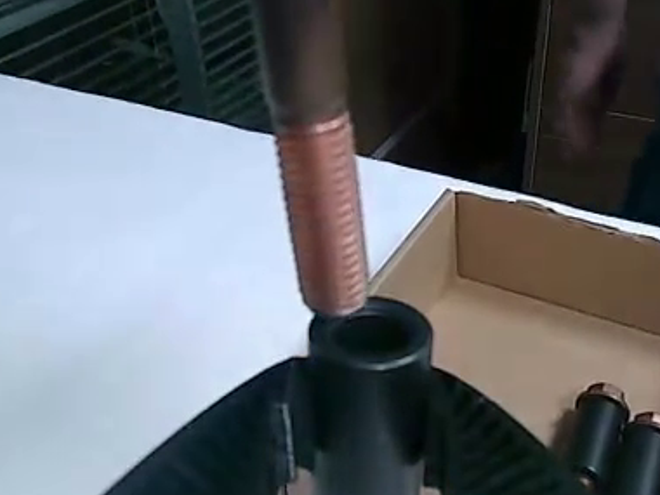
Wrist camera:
Q: Would you say the spot at pixel (167,136) or the spot at pixel (54,363) is farther from the camera? Answer in a sentence.
A: Of the spot at pixel (167,136) and the spot at pixel (54,363), the camera is farther from the spot at pixel (167,136).
Q: Would you say the spot at pixel (146,153) or the spot at pixel (409,428) is farther from the camera? Answer in a sentence.
A: Of the spot at pixel (146,153) and the spot at pixel (409,428), the camera is farther from the spot at pixel (146,153).
Q: Would you say the spot at pixel (620,118) or the spot at pixel (103,353) is farther from the camera? Answer in a sentence.
A: Of the spot at pixel (620,118) and the spot at pixel (103,353), the camera is farther from the spot at pixel (620,118).
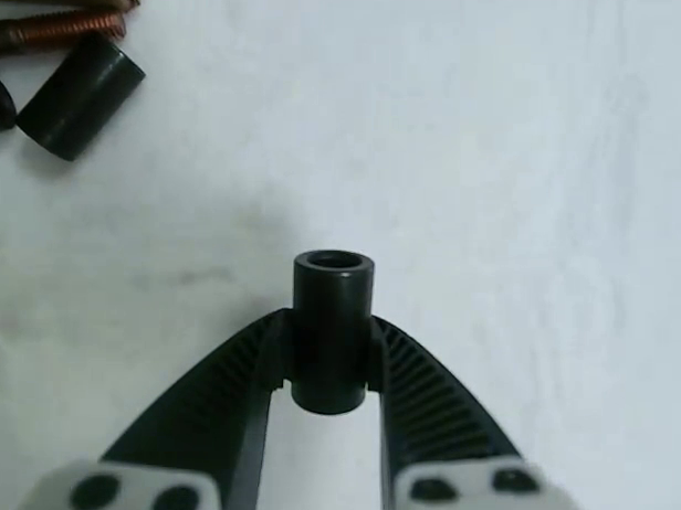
Q: Would you say the sleeve at pixel (333,285) or the spot at pixel (471,465) is farther from the camera? Answer in a sentence.
A: Of the sleeve at pixel (333,285) and the spot at pixel (471,465), the camera is farther from the sleeve at pixel (333,285).
Q: Would you say the spot at pixel (293,319) or the spot at pixel (147,464) is farther from the camera? Answer in a sentence.
A: Of the spot at pixel (293,319) and the spot at pixel (147,464), the camera is farther from the spot at pixel (293,319).
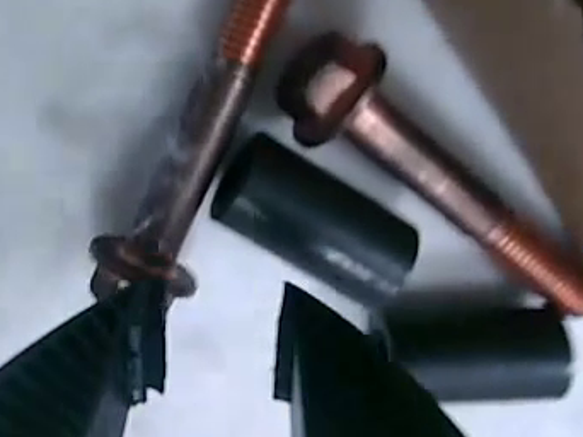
Q: Would you say the spot at pixel (502,273) or the spot at pixel (157,359) is farther from the camera? Answer in a sentence.
A: Of the spot at pixel (502,273) and the spot at pixel (157,359), the camera is farther from the spot at pixel (502,273).
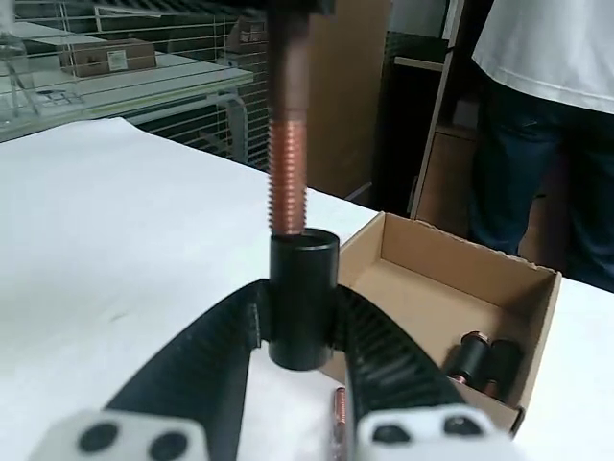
Q: Would you say the loose bolt at pixel (338,423) or the spot at pixel (282,218) is farther from the camera? Answer in a sentence.
A: Of the loose bolt at pixel (338,423) and the spot at pixel (282,218), the camera is farther from the loose bolt at pixel (338,423).
